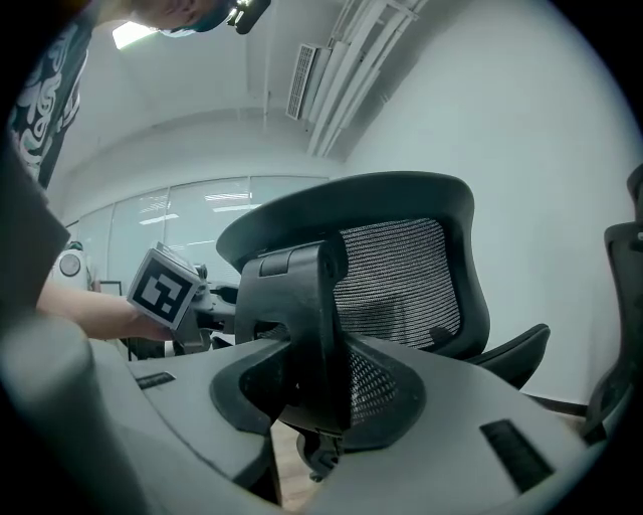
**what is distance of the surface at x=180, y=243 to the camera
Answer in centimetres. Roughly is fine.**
131 cm

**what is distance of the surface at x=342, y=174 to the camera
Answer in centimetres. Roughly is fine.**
202 cm

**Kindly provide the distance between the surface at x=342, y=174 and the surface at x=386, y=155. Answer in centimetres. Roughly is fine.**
84 cm

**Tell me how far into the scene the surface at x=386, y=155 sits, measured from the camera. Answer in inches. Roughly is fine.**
50 in

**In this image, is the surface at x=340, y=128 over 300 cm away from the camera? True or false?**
false

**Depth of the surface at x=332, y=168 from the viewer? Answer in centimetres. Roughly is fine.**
198 cm

